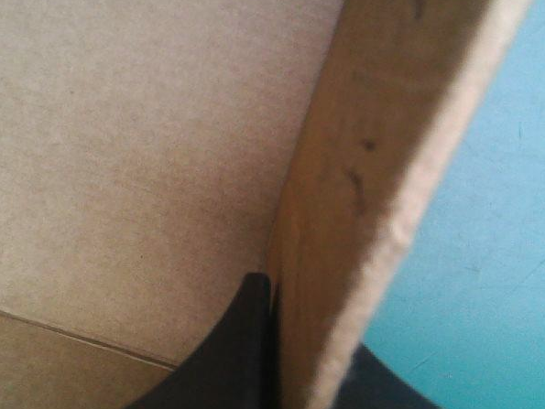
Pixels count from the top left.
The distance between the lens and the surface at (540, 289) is 21.1 centimeters.
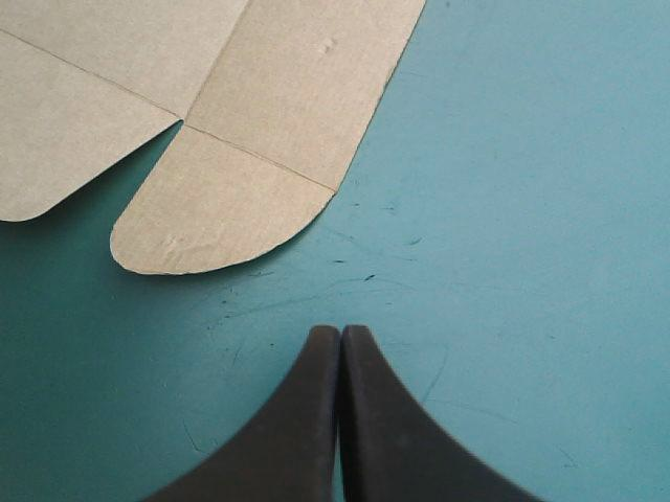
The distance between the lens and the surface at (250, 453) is 7.0 centimeters.
